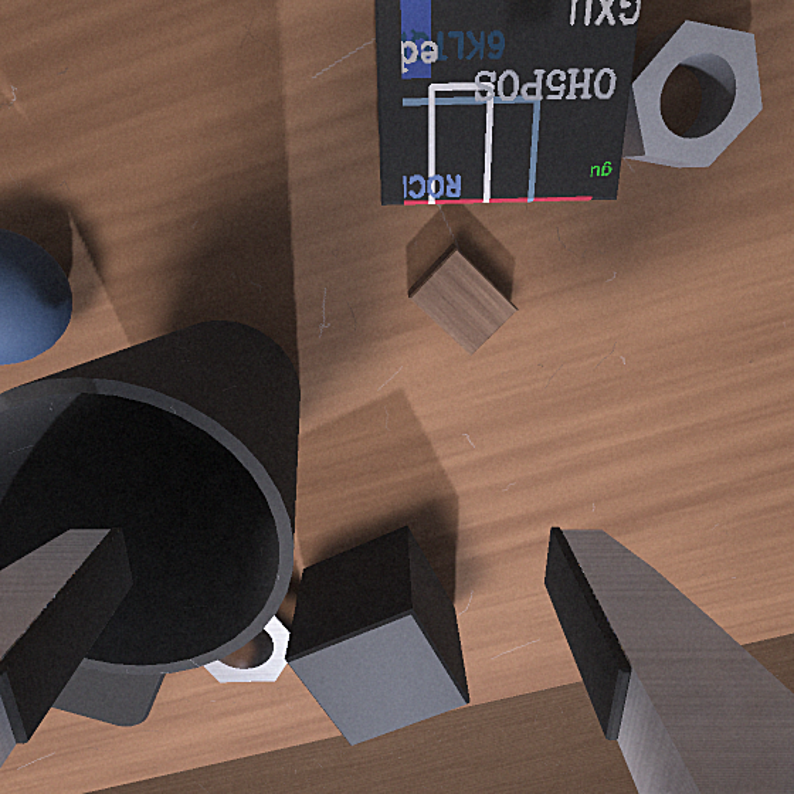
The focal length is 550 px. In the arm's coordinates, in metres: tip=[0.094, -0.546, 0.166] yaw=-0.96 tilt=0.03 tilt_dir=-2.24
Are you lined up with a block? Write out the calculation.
Block: at (461, 299)
Going straight down, the gripper lands at: (359, 384)
Offset right in the picture ≈ 0.034 m
Offset up in the picture ≈ 0.033 m
Picture right, in the arm's axes = (cos(yaw), sin(yaw)) = (cos(-0.96), sin(-0.96)) = (0.574, -0.819)
Picture up, in the arm's axes = (-sin(yaw), cos(yaw)) = (0.819, 0.574)
Move = offset right × picture right + offset up × picture up = 0.034 × (0.574, -0.819) + 0.033 × (0.819, 0.574) = (0.047, -0.009) m
Target = tip + move = (0.094, -0.546) + (0.047, -0.009) = (0.141, -0.555) m
Length of the move = √(0.047² + (-0.009)²) = 0.048 m
Lined up (within 0.02 m)? 0.048 ≥ 0.02, so no
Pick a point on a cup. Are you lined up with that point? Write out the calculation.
Cup: at (165, 485)
Going straight down, the gripper lands at: (359, 384)
Offset right in the picture ≈ -0.061 m
Offset up in the picture ≈ -0.024 m
Picture right, in the arm's axes = (cos(yaw), sin(yaw)) = (cos(-0.96), sin(-0.96)) = (0.574, -0.819)
Picture up, in the arm's axes = (-sin(yaw), cos(yaw)) = (0.819, 0.574)
Move = offset right × picture right + offset up × picture up = -0.061 × (0.574, -0.819) + (-0.024) × (0.819, 0.574) = (-0.055, 0.036) m
Target = tip + move = (0.094, -0.546) + (-0.055, 0.036) = (0.039, -0.510) m
Length of the move = √((-0.055)² + 0.036²) = 0.066 m
Lined up (within 0.02 m)? 0.066 ≥ 0.02, so no
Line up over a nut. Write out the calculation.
Nut: at (719, 87)
Going straight down, the gripper lands at: (359, 384)
Offset right in the picture ≈ 0.103 m
Offset up in the picture ≈ 0.091 m
Picture right, in the arm's axes = (cos(yaw), sin(yaw)) = (cos(-0.96), sin(-0.96)) = (0.574, -0.819)
Picture up, in the arm's axes = (-sin(yaw), cos(yaw)) = (0.819, 0.574)
Move = offset right × picture right + offset up × picture up = 0.103 × (0.574, -0.819) + 0.091 × (0.819, 0.574) = (0.134, -0.032) m
Target = tip + move = (0.094, -0.546) + (0.134, -0.032) = (0.228, -0.578) m
Length of the move = √(0.134² + (-0.032)²) = 0.138 m
Lined up before the move (within 0.02 m)? 0.138 ≥ 0.02, so no
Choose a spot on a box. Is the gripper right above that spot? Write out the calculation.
Box: at (502, 98)
Going straight down, the gripper lands at: (359, 384)
Offset right in the picture ≈ 0.040 m
Offset up in the picture ≈ 0.087 m
Picture right, in the arm's axes = (cos(yaw), sin(yaw)) = (cos(-0.96), sin(-0.96)) = (0.574, -0.819)
Picture up, in the arm's axes = (-sin(yaw), cos(yaw)) = (0.819, 0.574)
Move = offset right × picture right + offset up × picture up = 0.040 × (0.574, -0.819) + 0.087 × (0.819, 0.574) = (0.094, 0.017) m
Target = tip + move = (0.094, -0.546) + (0.094, 0.017) = (0.188, -0.529) m
Length of the move = √(0.094² + 0.017²) = 0.096 m
Lined up (within 0.02 m)? 0.096 ≥ 0.02, so no
